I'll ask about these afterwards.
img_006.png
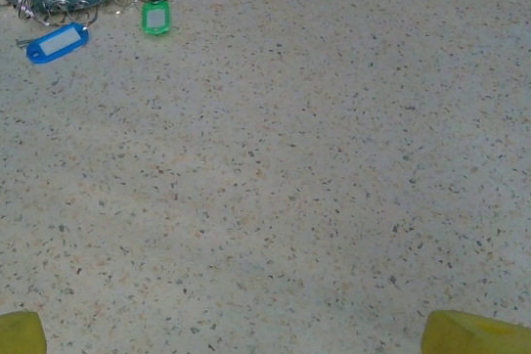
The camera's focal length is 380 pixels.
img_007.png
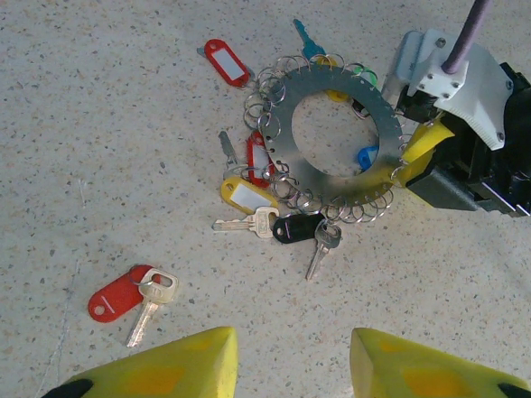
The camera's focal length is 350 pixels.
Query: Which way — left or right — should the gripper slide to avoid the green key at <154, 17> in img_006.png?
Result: right
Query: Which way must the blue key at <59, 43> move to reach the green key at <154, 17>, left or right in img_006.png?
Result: right
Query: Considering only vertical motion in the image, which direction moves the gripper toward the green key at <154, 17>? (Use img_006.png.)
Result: up
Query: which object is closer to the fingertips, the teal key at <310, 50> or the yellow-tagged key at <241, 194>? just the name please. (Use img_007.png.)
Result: yellow-tagged key
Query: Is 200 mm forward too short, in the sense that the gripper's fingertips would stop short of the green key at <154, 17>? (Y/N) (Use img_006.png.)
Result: Y
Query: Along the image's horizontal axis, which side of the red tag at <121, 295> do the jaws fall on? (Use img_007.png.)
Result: right
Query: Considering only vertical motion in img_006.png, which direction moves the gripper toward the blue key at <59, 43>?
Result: up
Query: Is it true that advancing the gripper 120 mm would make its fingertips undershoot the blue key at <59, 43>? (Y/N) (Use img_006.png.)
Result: Y
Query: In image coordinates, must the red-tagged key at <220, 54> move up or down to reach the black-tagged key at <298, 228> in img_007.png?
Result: down
